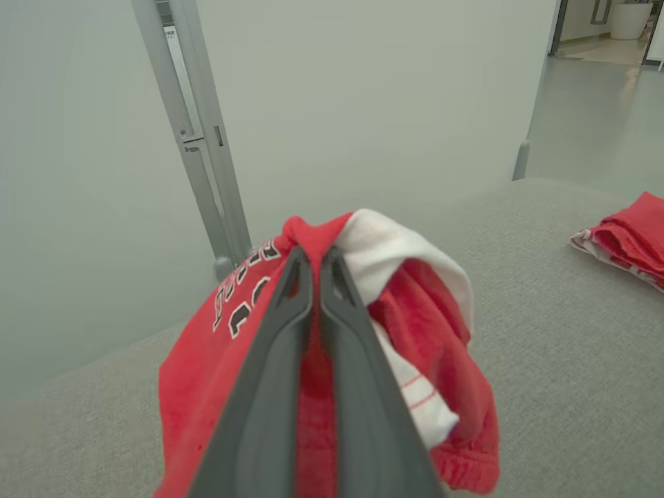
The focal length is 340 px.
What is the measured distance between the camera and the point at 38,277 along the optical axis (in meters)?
0.516

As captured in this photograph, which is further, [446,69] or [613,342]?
[446,69]

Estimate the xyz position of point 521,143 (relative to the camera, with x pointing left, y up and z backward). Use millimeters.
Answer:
(-579, 325, -1067)

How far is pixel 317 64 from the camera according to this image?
607 mm

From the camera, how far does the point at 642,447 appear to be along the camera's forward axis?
250 millimetres

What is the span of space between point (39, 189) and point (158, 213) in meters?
0.176

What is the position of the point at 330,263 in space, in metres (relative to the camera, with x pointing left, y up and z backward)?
(0.001, -0.004, -0.103)

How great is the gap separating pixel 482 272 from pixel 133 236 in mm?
557

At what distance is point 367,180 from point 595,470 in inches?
25.65

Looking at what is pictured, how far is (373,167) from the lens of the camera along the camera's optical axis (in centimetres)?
79.3

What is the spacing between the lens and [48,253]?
0.509 metres

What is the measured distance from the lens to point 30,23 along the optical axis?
14.89 inches

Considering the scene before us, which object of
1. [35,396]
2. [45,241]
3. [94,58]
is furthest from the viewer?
[45,241]

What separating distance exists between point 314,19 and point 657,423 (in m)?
0.670

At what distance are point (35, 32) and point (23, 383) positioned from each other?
598mm

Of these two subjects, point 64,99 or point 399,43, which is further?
point 399,43

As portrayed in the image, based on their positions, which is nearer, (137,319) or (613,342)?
(613,342)

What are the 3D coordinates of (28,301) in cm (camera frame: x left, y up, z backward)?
(51.3, -9.0, -52.2)

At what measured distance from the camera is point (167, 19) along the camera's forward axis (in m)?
0.464

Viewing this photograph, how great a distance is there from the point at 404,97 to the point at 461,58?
178 millimetres

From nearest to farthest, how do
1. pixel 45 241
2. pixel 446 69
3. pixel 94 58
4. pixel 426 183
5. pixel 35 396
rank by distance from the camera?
pixel 35 396 < pixel 94 58 < pixel 45 241 < pixel 446 69 < pixel 426 183

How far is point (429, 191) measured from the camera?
3.076 feet

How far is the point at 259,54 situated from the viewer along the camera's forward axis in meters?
0.546
